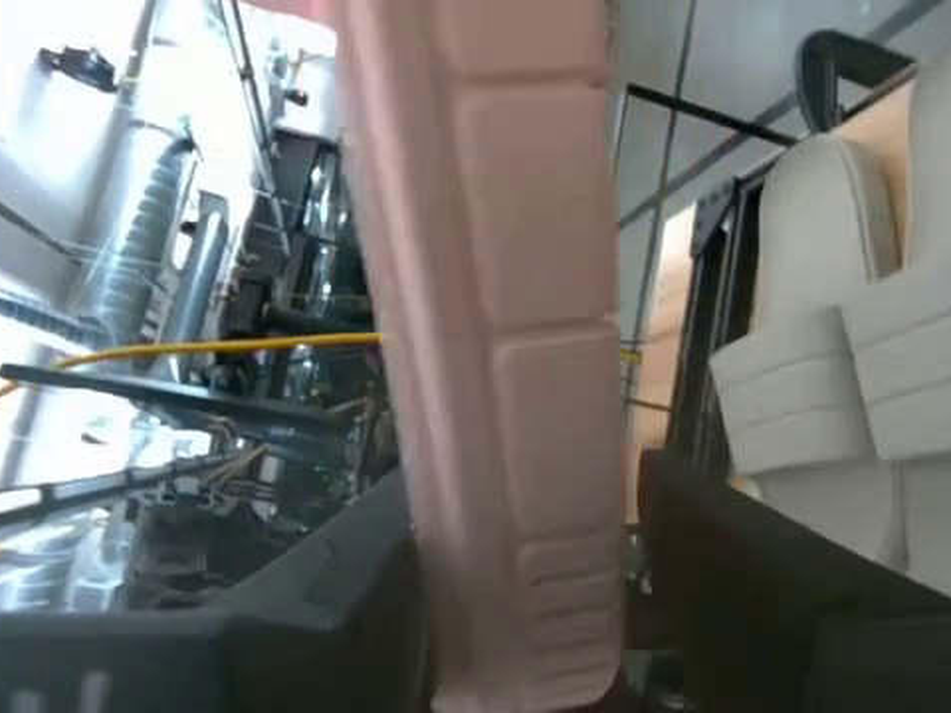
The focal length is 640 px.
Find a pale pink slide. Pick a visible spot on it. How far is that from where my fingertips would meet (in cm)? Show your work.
Where the fingertips would meet: at (551, 470), depth ≈ 10.9 cm
Pale pink slide: at (468, 72), depth ≈ 6.0 cm
Forward = object depth - fingertip depth = 6.0 - 10.9 = -4.9 cm
Right of the fingertips ≈ -1.3 cm
Down from the fingertips ≈ -4.6 cm
Distance = √(forward² + right² + down²) = √((-4.9)² + (-1.3)² + (-4.6)²) = 6.8 cm
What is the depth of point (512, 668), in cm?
8.5
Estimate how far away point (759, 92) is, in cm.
217.8
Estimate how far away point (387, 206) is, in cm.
6.4
